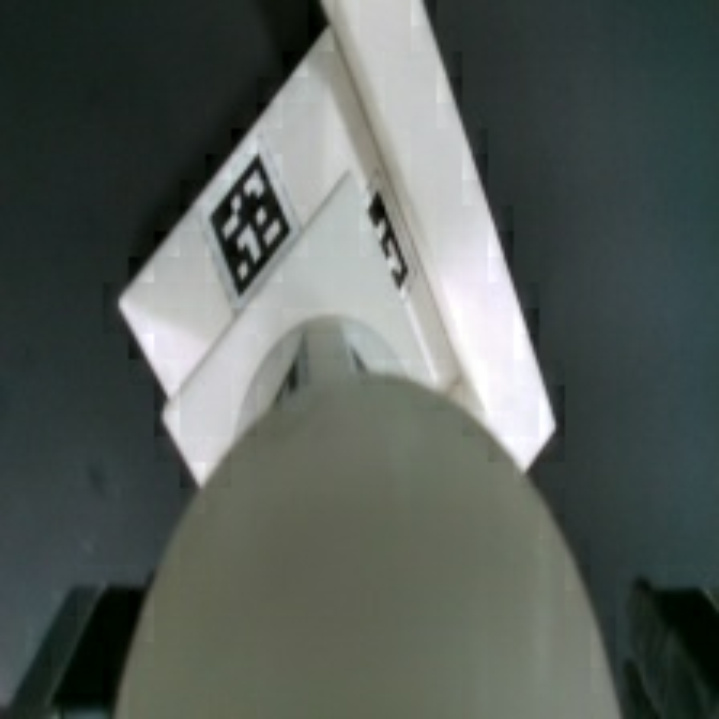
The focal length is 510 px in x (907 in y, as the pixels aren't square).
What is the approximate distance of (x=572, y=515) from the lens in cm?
22.7

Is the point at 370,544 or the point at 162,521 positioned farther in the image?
the point at 162,521

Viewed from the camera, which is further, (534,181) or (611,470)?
(611,470)

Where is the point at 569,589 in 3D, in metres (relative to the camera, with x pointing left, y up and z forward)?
(-0.025, -0.016, 0.063)

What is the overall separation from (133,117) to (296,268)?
8.0 centimetres

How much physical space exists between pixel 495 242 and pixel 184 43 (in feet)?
0.354

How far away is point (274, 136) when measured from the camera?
0.163 meters

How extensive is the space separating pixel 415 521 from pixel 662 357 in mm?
206

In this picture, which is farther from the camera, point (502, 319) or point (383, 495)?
point (502, 319)

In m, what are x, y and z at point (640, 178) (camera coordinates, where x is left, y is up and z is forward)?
(-0.113, 0.040, 0.208)

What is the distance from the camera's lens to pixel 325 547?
6.0cm

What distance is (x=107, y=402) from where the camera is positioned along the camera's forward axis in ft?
0.582

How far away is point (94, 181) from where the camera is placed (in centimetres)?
16.6

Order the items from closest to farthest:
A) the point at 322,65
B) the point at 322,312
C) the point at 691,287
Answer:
the point at 322,312, the point at 322,65, the point at 691,287

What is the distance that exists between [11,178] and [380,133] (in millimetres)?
117

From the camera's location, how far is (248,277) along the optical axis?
158 millimetres

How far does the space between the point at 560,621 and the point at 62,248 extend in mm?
166

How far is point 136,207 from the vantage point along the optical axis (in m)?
0.170

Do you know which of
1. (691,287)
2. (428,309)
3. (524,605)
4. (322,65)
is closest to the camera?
(524,605)

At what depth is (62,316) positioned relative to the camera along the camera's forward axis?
0.170m

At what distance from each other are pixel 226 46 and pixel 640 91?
0.159 metres

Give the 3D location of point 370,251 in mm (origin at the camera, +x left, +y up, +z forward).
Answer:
(-1, 14, 124)

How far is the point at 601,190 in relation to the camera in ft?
0.673
